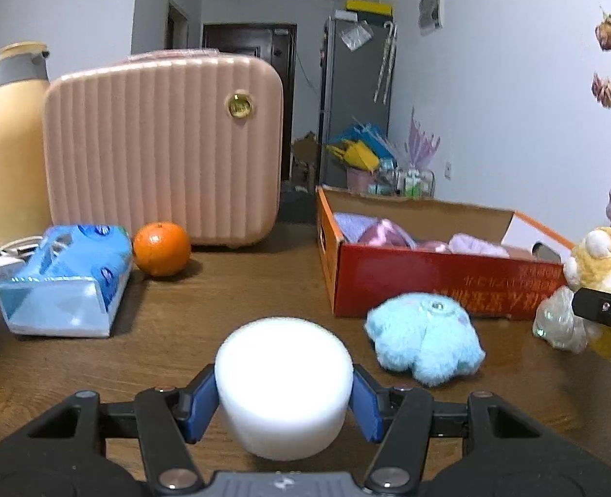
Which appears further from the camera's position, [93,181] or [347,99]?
[347,99]

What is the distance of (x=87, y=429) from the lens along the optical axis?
0.224ft

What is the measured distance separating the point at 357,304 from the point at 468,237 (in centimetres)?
18.3

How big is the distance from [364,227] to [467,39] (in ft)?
5.501

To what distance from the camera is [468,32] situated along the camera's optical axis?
1.478m

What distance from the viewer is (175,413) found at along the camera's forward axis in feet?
0.312

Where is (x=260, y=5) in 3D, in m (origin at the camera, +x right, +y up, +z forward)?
(-0.506, 3.096, 3.831)

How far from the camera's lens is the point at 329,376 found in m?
0.127

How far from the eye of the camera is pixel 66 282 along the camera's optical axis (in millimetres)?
233

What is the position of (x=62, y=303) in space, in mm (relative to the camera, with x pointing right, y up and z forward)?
(-190, -39, 237)

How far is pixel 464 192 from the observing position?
1.649m

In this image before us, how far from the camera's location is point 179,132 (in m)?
0.376

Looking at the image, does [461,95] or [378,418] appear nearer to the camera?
[378,418]

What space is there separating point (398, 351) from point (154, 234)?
26.1cm

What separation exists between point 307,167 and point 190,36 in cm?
209.4

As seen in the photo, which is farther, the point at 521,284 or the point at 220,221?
the point at 220,221

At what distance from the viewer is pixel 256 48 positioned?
408.5 centimetres

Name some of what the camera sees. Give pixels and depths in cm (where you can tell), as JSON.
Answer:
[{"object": "blue tissue pack", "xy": [62, 279], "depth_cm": 23.2}, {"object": "white foam cylinder", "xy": [282, 372], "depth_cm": 12.7}, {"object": "light blue plush", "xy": [425, 341], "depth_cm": 24.3}, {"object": "crinkled clear wrapper", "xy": [561, 318]}, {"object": "red cardboard box", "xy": [434, 283], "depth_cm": 30.6}, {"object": "pink ribbed suitcase", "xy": [163, 148], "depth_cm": 38.0}]
